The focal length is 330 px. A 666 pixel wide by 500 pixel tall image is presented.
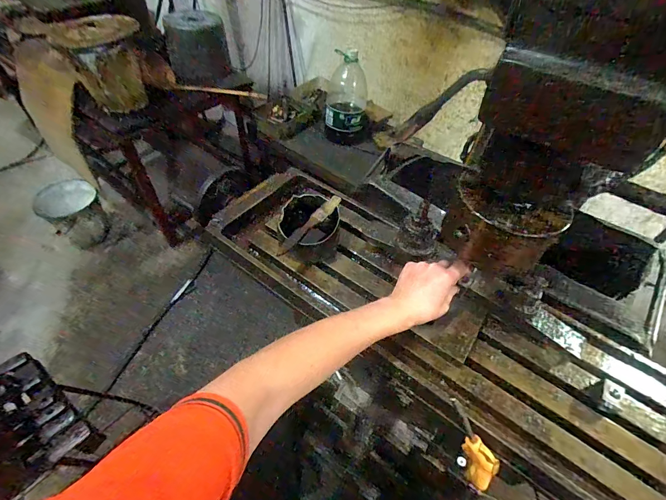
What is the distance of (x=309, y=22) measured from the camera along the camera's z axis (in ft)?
6.031

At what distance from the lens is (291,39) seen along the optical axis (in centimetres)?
189.0

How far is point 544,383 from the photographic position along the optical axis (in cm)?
45.4

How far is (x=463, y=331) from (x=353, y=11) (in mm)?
1652

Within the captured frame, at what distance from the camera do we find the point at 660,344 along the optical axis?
1.550m

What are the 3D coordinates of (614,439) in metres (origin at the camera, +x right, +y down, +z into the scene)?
(0.352, 0.236, 0.415)

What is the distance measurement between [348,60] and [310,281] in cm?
112.9

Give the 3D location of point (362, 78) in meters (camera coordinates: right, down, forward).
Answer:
(0.125, -0.719, 1.395)

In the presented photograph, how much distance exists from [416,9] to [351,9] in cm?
32.2

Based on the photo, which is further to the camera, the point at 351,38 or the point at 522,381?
the point at 351,38

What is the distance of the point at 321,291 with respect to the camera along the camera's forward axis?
0.533 m

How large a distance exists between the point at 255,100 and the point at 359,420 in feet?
4.216

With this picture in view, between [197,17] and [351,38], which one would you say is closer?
[197,17]

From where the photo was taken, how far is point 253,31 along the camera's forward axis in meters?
1.856

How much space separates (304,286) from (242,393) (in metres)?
0.248

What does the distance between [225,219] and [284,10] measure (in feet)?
5.617

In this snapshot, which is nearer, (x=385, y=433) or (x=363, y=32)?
(x=385, y=433)

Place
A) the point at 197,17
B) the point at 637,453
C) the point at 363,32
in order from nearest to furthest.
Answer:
the point at 637,453, the point at 197,17, the point at 363,32

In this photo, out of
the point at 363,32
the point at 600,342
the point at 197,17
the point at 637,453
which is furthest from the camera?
the point at 363,32

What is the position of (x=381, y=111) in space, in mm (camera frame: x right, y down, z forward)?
(227, -643, 1550)

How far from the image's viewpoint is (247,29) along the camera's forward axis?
184.5 cm

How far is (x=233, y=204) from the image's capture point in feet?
2.124

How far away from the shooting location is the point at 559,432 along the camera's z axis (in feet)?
1.369
